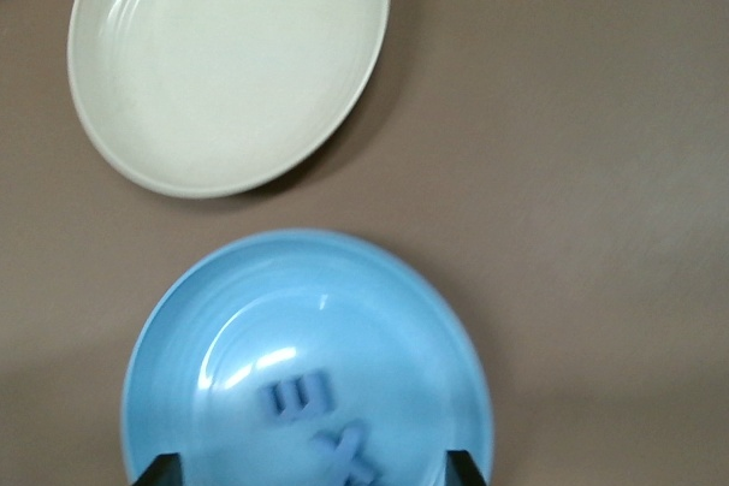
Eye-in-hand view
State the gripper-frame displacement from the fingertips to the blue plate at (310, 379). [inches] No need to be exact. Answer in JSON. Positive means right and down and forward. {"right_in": 0, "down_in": 0, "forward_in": 3}
